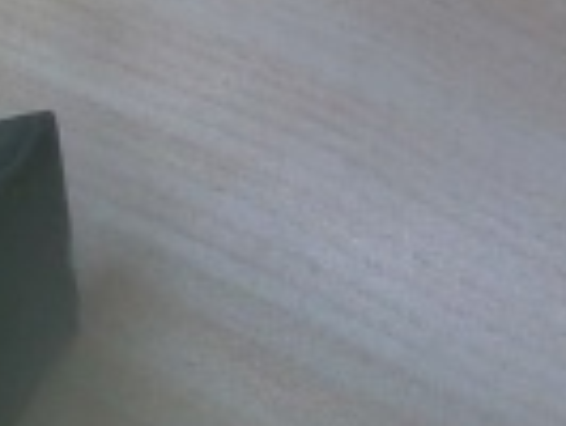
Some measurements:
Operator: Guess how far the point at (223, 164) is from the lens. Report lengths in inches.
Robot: Somewhere near 4.3 in.
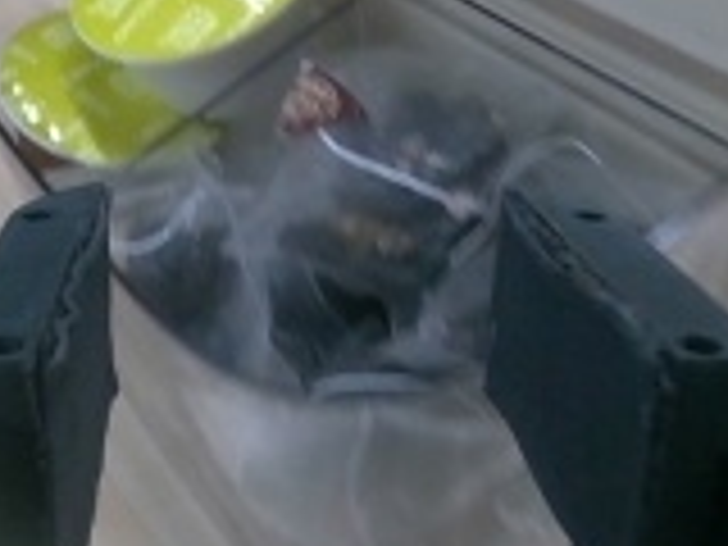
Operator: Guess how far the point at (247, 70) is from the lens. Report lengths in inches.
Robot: Somewhere near 7.5 in.
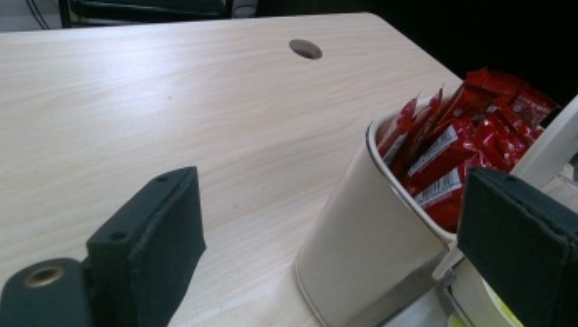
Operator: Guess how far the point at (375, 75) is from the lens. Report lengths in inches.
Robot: Somewhere near 20.5 in.
